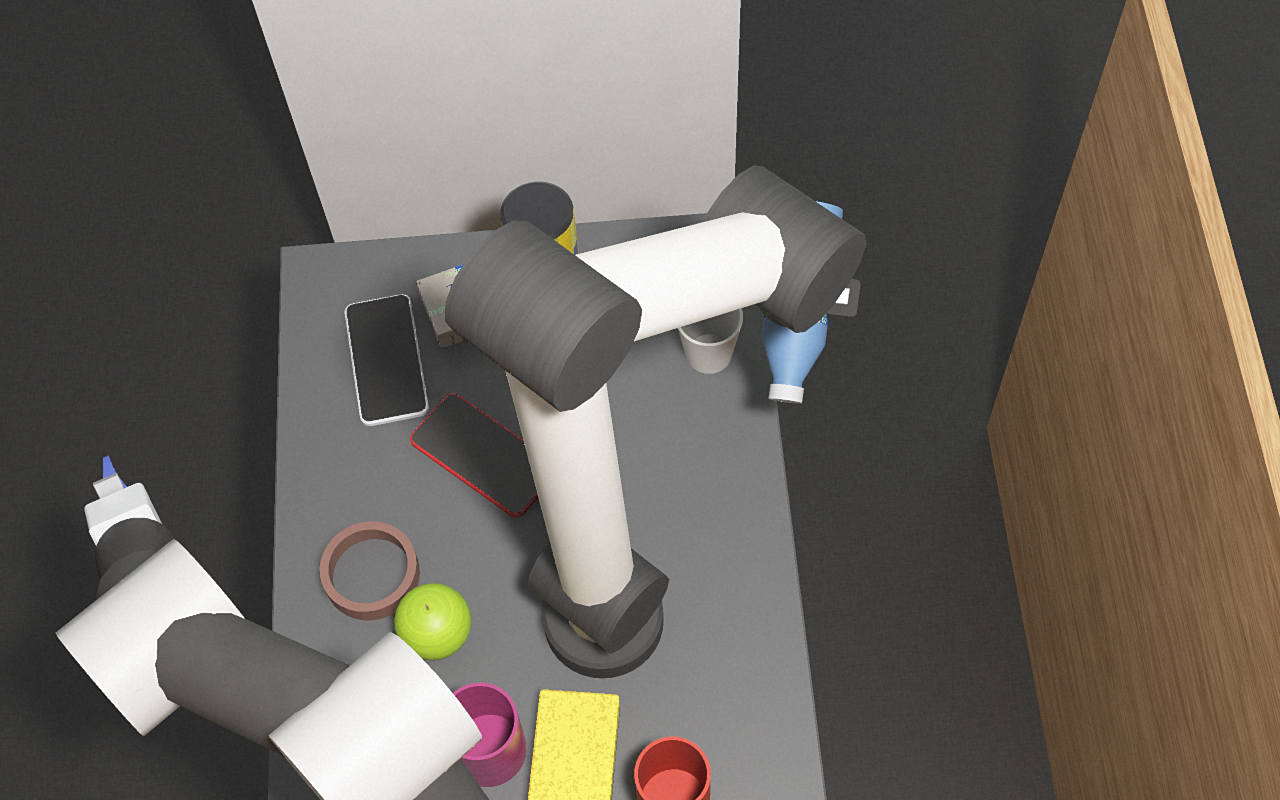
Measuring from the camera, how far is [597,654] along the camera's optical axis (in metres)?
1.613

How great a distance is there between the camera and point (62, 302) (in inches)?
100.77

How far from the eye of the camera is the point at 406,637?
1.608 metres

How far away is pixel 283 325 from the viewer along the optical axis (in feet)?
5.991

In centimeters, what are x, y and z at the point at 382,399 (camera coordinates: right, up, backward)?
(-26.1, 0.1, -177.3)

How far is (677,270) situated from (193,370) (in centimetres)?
149.1

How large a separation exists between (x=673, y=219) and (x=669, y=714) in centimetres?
54.6

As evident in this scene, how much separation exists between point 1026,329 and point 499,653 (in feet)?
2.760

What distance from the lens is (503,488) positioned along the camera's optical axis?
172.3 centimetres

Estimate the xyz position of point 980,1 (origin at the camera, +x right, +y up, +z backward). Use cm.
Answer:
(53.9, 63.0, -276.7)

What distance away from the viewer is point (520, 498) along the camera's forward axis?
1718 mm

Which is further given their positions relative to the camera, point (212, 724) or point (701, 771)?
point (212, 724)

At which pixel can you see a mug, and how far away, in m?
(495,732), 1.614 m

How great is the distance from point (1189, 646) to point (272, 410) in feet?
4.451

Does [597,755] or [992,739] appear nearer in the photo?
[597,755]

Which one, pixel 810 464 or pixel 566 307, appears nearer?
pixel 566 307

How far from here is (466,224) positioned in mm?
2290

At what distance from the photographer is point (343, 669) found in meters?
1.234
